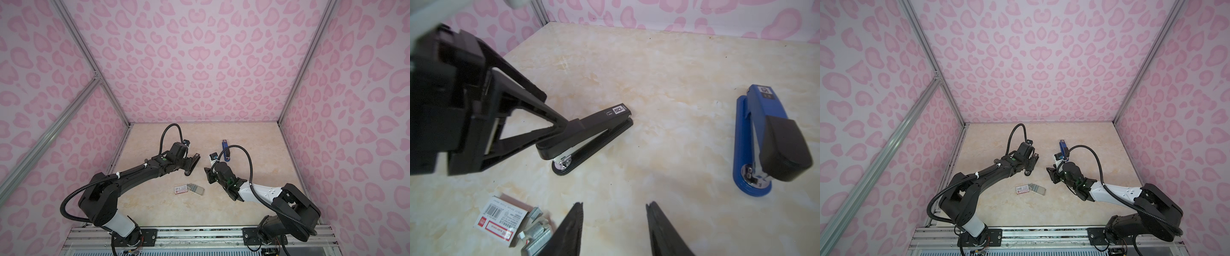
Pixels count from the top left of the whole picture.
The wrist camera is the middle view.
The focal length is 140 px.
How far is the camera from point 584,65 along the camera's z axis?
38.1cm

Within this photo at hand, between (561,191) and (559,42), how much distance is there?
1.500ft

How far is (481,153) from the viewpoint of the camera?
9.7cm

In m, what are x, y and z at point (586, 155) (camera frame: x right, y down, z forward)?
(-0.044, 0.041, 0.231)

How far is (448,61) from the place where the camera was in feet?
0.29

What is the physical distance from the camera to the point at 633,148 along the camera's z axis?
232 millimetres

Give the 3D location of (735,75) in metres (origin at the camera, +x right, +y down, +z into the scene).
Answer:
(0.237, -0.097, 0.279)

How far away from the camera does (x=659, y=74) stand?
0.32m

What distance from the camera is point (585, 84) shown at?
0.34 m

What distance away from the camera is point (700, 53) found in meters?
0.33

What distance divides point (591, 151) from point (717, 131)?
201mm

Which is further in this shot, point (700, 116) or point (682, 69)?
point (682, 69)

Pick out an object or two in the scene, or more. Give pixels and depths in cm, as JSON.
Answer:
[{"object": "white staple box", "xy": [498, 219], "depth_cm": 19.7}]

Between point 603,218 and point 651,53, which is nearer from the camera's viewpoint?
point 603,218

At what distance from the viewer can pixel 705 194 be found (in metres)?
0.18

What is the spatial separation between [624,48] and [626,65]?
0.08 metres

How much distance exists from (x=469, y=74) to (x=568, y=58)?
0.36 meters

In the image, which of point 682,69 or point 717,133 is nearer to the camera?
point 717,133
